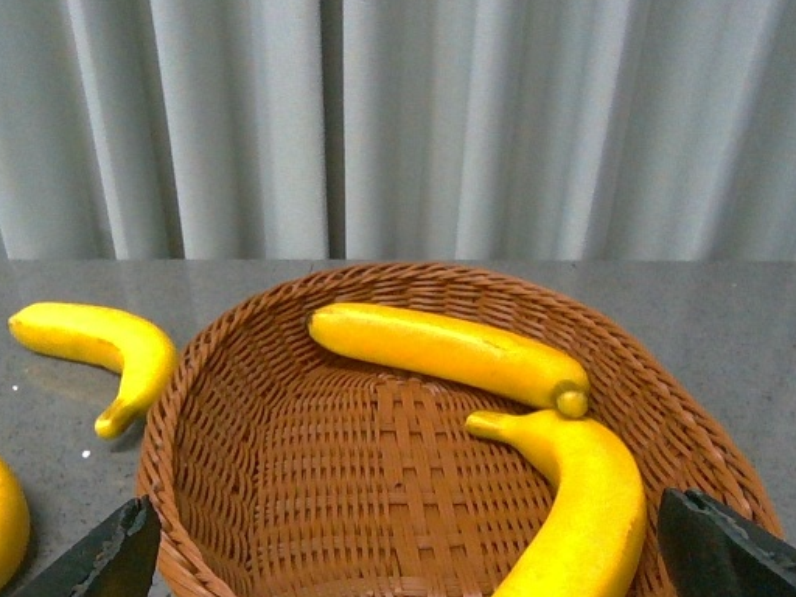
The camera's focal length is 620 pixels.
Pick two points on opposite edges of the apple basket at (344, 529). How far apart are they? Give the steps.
True span: about 24.4 cm
Edge pixels: (149, 495), (768, 502)
Apparent span = sqrt((768 - 149)^2 + (502 - 495)^2) = 619 px
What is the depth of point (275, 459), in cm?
34.9
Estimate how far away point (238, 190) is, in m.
0.66
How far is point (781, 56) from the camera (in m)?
0.57
